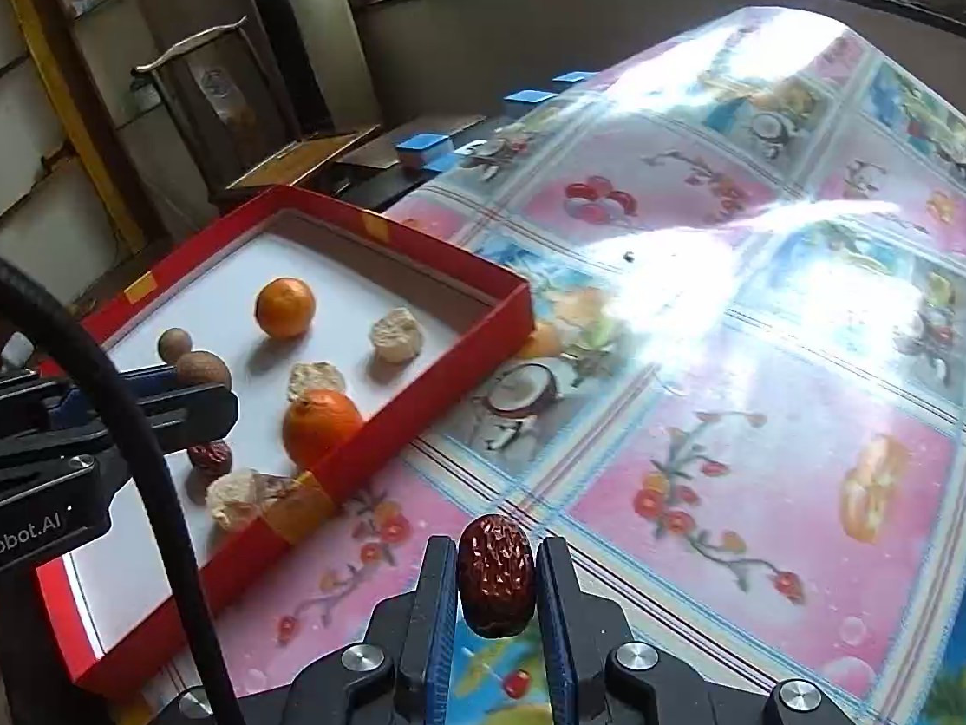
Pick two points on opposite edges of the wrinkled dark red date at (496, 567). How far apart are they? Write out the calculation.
Real span ≈ 2.9 cm
Endpoints: (496, 514), (496, 638)
Span in the image = 638 - 514 = 124 px
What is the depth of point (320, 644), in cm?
17.4
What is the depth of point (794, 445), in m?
0.187
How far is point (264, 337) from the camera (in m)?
0.285
